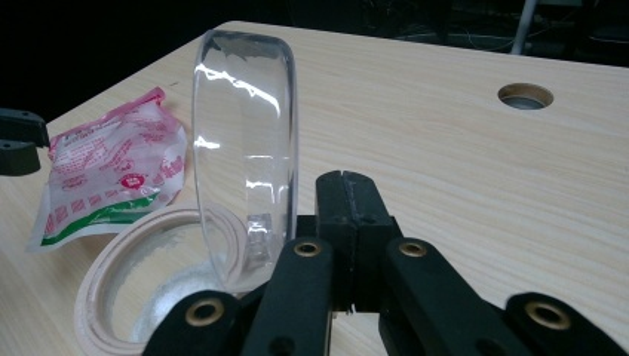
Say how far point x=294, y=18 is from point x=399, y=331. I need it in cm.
166.4

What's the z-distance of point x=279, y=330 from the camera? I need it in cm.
5.1

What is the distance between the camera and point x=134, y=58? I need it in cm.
98.2

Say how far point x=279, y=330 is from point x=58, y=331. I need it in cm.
27.2

